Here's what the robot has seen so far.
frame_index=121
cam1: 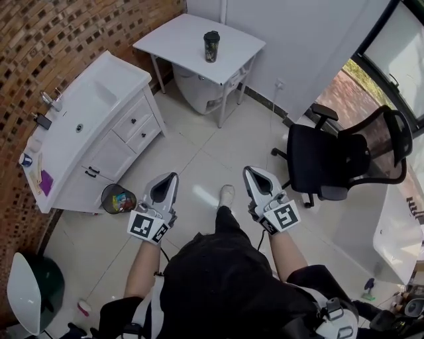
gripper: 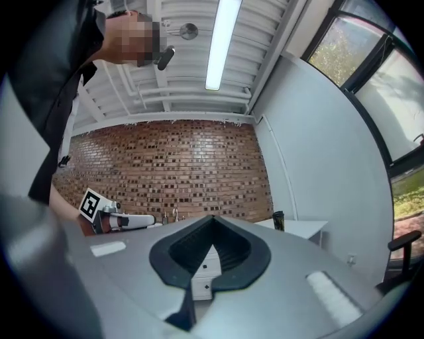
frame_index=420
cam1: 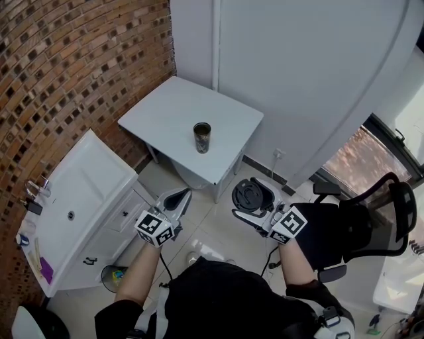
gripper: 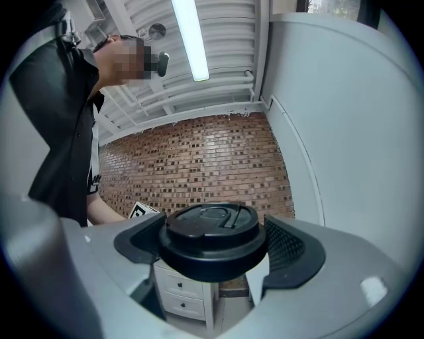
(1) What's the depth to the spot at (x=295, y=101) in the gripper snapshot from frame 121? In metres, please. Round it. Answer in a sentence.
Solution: The scene depth at the spot at (x=295, y=101) in the gripper snapshot from frame 121 is 0.8m.
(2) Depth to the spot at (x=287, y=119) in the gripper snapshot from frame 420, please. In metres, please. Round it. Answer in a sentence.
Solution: The camera's distance to the spot at (x=287, y=119) in the gripper snapshot from frame 420 comes out to 0.9m.
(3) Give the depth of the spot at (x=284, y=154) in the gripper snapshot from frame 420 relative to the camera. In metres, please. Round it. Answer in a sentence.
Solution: The distance between the lens and the spot at (x=284, y=154) in the gripper snapshot from frame 420 is 1.1m.
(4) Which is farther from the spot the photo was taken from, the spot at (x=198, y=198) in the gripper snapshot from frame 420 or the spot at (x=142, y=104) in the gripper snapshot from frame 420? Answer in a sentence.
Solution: When the spot at (x=198, y=198) in the gripper snapshot from frame 420 and the spot at (x=142, y=104) in the gripper snapshot from frame 420 are compared by camera distance, the farther is the spot at (x=142, y=104) in the gripper snapshot from frame 420.
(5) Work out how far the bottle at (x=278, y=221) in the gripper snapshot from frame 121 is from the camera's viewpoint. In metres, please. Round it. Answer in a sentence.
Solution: By my estimate, the bottle at (x=278, y=221) in the gripper snapshot from frame 121 is 0.6m from the camera.
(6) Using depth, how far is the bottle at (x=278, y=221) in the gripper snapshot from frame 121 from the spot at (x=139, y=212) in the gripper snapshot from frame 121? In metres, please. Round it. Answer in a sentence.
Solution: distance from the bottle at (x=278, y=221) in the gripper snapshot from frame 121 to the spot at (x=139, y=212) in the gripper snapshot from frame 121 is roughly 1.5m
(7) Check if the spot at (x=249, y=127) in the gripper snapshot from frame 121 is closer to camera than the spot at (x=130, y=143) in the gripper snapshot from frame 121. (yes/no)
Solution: No
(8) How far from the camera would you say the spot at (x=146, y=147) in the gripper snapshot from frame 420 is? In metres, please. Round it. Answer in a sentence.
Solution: Relative to the camera, the spot at (x=146, y=147) in the gripper snapshot from frame 420 sits at a depth of 1.5m.
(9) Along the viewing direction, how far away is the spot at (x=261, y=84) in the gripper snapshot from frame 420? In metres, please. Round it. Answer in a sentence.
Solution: The camera's distance to the spot at (x=261, y=84) in the gripper snapshot from frame 420 comes out to 1.2m.
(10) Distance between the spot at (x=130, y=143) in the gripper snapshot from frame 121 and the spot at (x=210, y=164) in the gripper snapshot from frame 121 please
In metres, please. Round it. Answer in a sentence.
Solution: The 3D distance between the spot at (x=130, y=143) in the gripper snapshot from frame 121 and the spot at (x=210, y=164) in the gripper snapshot from frame 121 comes to 1.4m.
